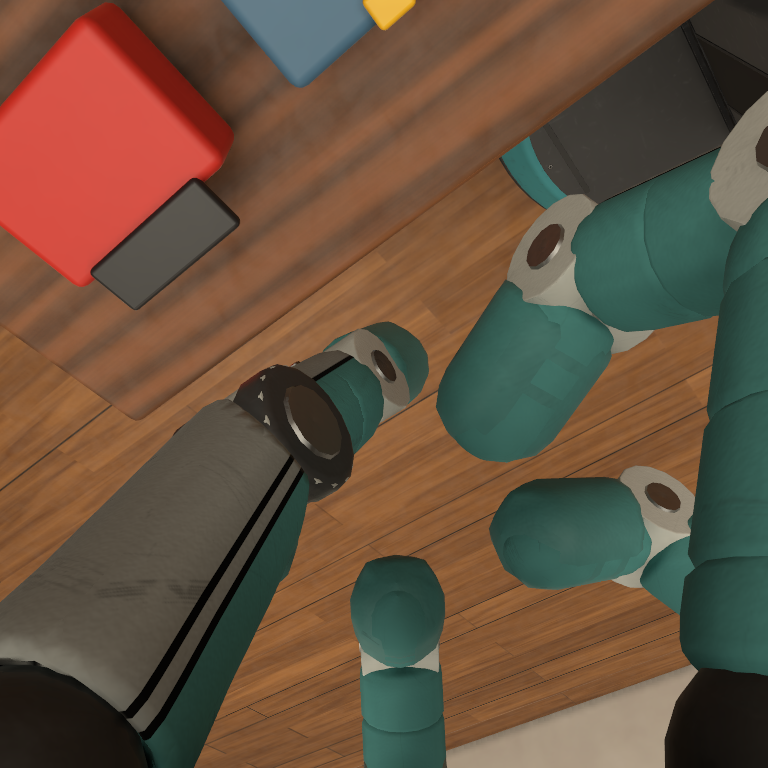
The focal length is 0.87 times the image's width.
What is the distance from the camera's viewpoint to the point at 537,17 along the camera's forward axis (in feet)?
1.693

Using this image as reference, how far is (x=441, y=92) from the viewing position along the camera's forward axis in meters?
0.549

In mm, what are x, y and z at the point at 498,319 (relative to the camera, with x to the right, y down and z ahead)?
(15, -9, 90)

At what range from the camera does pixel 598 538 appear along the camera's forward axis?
110 mm

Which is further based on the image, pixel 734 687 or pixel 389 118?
pixel 389 118

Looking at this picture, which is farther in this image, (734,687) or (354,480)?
(354,480)

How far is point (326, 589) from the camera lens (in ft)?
7.775

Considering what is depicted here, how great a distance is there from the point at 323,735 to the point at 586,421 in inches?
82.36

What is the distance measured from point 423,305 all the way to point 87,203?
1172 millimetres

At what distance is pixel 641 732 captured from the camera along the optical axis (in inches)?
106.24

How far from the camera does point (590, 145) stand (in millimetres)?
1146

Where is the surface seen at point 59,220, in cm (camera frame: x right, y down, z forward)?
(-25.5, -12.8, 52.8)

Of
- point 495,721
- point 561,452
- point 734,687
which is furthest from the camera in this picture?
point 495,721

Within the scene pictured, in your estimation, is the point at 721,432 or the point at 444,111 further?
the point at 444,111

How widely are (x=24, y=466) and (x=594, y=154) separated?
1.748 m

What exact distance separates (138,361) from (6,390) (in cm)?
130.5

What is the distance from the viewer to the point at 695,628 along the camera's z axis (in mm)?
47

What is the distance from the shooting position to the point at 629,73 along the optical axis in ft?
3.526

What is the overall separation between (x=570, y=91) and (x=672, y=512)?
1.694 feet

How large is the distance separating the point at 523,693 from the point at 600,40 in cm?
285.7

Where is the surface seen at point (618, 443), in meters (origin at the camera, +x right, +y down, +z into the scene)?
(0.680, 0.173, 1.949)

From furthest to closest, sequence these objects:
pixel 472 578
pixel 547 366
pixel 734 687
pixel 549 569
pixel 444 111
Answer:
pixel 472 578 > pixel 444 111 > pixel 549 569 > pixel 547 366 > pixel 734 687

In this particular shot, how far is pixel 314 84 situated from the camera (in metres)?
0.543
